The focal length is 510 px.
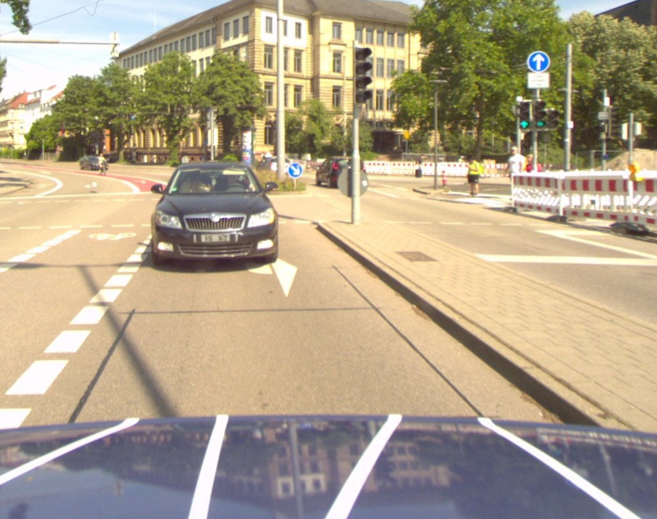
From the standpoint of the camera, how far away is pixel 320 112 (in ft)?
184

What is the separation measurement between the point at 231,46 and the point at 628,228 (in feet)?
187

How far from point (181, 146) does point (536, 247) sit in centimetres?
6766

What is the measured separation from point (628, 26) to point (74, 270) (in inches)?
2426

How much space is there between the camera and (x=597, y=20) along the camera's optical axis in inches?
2156

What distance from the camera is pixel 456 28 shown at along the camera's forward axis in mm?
48673

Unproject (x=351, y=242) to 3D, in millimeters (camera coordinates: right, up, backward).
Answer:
(297, 298, -8969)

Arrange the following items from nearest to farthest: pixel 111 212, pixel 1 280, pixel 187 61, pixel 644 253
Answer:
pixel 1 280 → pixel 644 253 → pixel 111 212 → pixel 187 61

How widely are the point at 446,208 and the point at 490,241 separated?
649cm

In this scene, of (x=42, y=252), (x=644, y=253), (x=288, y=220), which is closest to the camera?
(x=42, y=252)

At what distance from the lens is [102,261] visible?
7740 mm

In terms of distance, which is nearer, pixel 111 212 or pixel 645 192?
pixel 645 192

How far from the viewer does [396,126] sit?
58766mm

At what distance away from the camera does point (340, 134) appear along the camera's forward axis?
2052 inches

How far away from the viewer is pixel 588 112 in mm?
57726

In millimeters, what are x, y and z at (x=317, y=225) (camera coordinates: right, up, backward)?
(-360, 797, -11959)

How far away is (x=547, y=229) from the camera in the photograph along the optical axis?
12806 mm

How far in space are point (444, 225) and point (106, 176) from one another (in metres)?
29.7

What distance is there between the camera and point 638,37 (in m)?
52.1

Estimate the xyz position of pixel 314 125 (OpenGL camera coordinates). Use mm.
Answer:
(-1691, 14502, -54979)

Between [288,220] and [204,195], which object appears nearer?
[204,195]

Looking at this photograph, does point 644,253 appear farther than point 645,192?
No

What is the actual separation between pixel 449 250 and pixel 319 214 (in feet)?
17.0
